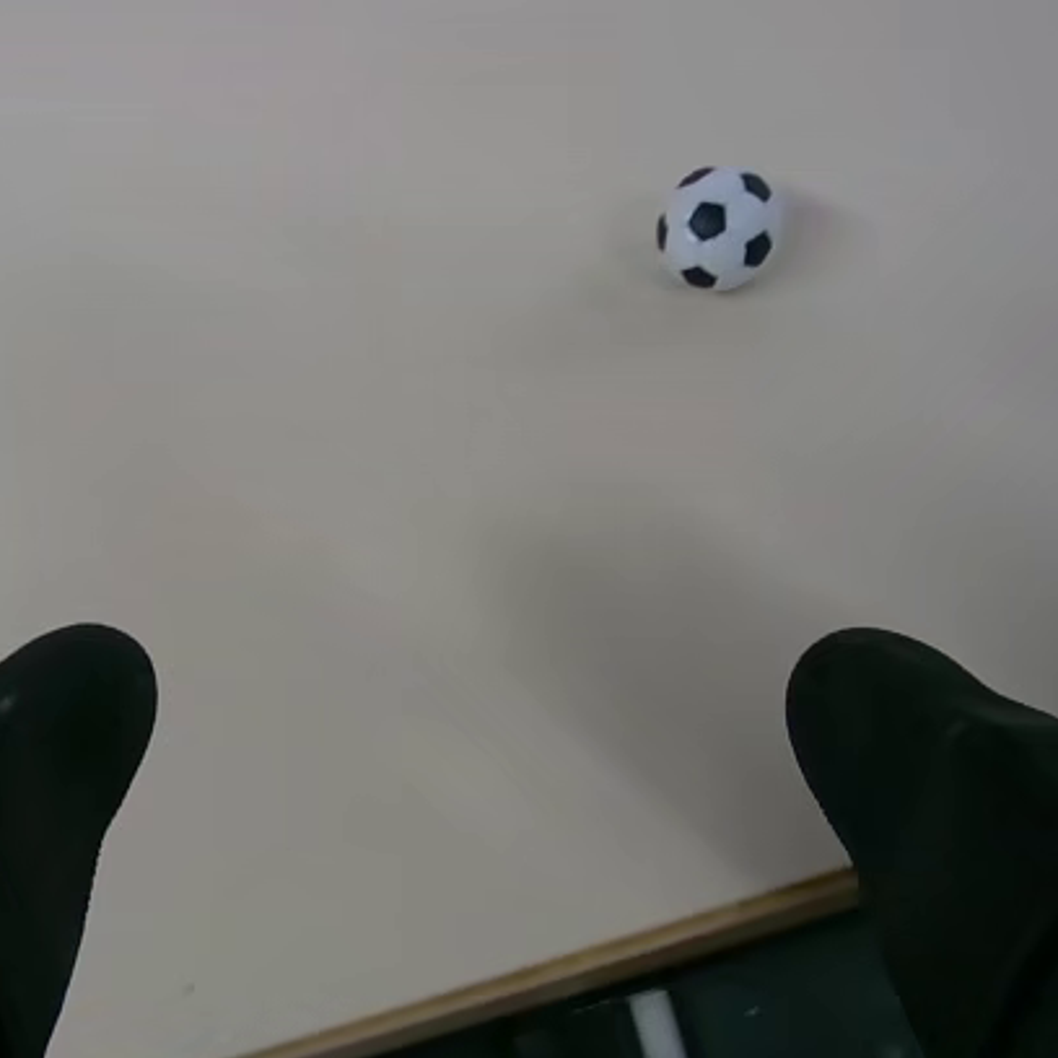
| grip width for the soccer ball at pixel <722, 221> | 2 centimetres |
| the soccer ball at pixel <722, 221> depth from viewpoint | 18 centimetres |
